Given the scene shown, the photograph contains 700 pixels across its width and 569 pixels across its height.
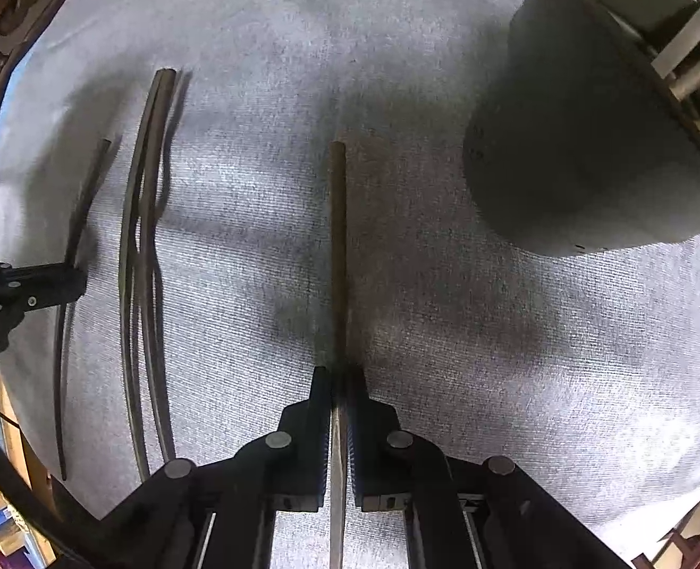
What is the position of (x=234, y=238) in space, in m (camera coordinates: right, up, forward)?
(-0.046, 0.018, 0.124)

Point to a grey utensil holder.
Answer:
[584, 126]

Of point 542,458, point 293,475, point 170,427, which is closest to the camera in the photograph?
point 293,475

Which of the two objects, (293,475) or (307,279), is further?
(307,279)

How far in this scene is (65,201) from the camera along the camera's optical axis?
140 millimetres

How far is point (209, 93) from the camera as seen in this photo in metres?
0.13

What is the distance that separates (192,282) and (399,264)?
0.08 meters

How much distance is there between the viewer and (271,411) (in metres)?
0.12

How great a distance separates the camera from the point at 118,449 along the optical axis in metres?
0.13

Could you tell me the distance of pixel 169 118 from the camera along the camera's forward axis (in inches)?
5.10

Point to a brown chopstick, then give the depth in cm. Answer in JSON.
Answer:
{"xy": [337, 234], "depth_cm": 11.9}

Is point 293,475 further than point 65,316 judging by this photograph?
No

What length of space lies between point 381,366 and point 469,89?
0.388 ft

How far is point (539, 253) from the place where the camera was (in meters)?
0.11

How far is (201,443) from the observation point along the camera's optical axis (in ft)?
0.41

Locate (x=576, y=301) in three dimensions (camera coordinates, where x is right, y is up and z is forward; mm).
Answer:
(90, -6, 107)

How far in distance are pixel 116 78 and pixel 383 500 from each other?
253 millimetres

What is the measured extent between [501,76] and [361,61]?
62 millimetres

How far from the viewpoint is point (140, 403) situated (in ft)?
0.43
